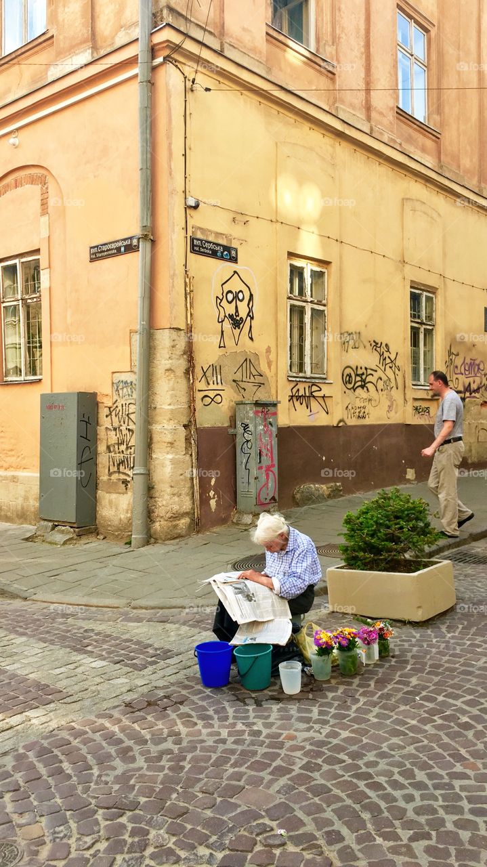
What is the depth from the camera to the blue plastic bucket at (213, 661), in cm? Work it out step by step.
Edge pixels: (214, 640), (214, 688)
True size parallel to the image plane ~ 28.5 cm
Size in pixels = 688 - 640 = 48 px
Focal length ~ 720 px
Depth = focal length * true size / size in pixels = 720 * 28.5 / 48 = 427.5 cm
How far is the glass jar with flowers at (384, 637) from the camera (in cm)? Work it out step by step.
Edge pixels: (381, 620), (388, 656)
True size parallel to the image plane ~ 24.0 cm
Size in pixels = sqrt((388 - 381)**2 + (656 - 620)**2) = 37 px
Depth = focal length * true size / size in pixels = 720 * 24.0 / 37 = 467.0 cm
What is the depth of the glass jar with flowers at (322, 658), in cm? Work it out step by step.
Edge pixels: (325, 630), (318, 680)
True size parallel to the image plane ~ 30.8 cm
Size in pixels = sqrt((325 - 318)**2 + (680 - 630)**2) = 50 px
Depth = focal length * true size / size in pixels = 720 * 30.8 / 50 = 443.5 cm
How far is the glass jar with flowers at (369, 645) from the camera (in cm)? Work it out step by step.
Edge pixels: (366, 625), (371, 664)
True size parallel to the image plane ~ 25.2 cm
Size in pixels = sqrt((371 - 366)**2 + (664 - 625)**2) = 39 px
Depth = focal length * true size / size in pixels = 720 * 25.2 / 39 = 465.2 cm
